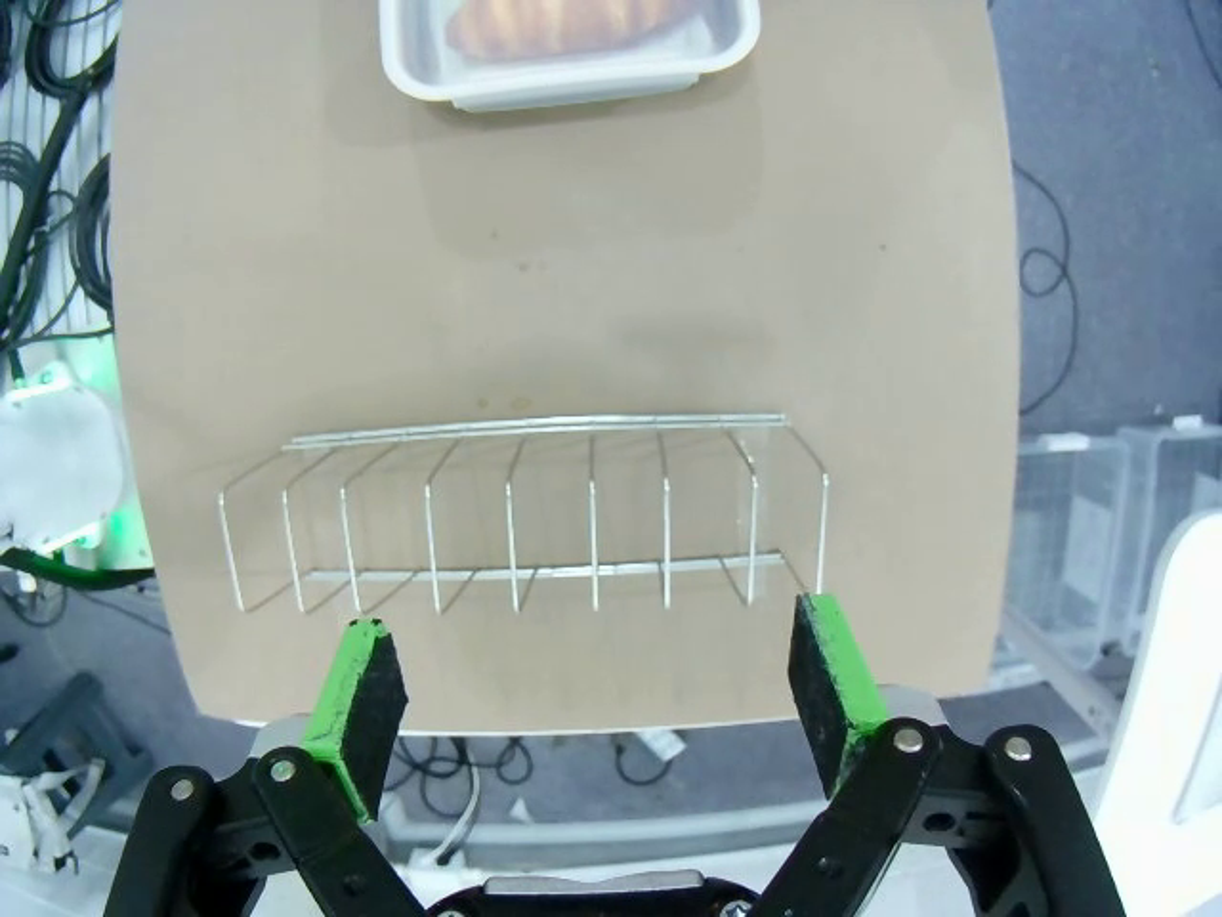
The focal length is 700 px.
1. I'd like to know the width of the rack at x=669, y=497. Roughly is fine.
116 millimetres.
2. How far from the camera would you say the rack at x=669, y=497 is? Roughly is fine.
377 millimetres.
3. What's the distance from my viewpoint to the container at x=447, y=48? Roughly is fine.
346 millimetres.
